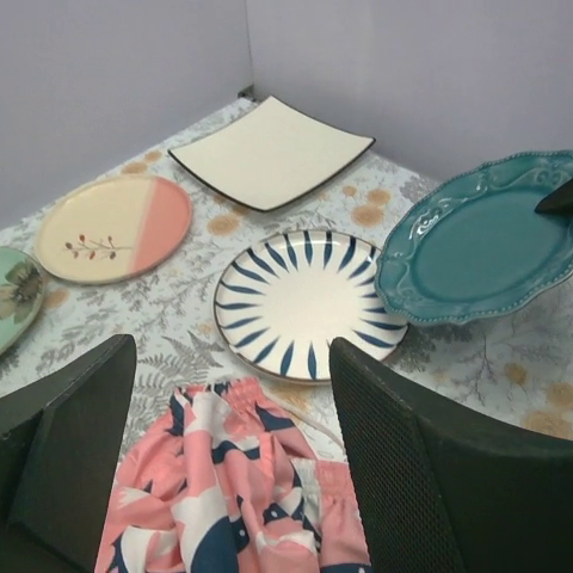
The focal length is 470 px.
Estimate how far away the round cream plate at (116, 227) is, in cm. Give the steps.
Physical size ≈ 20.7 cm
Edge pixels: (34, 250), (190, 208)
Apparent size = √((190 - 34)² + (250 - 208)²) = 162 px
Distance from the camera = focal length × physical size / apparent size = 470 × 20.7 / 162 = 60.1 cm
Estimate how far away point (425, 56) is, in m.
0.575
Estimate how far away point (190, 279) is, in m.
0.546
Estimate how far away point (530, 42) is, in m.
0.482
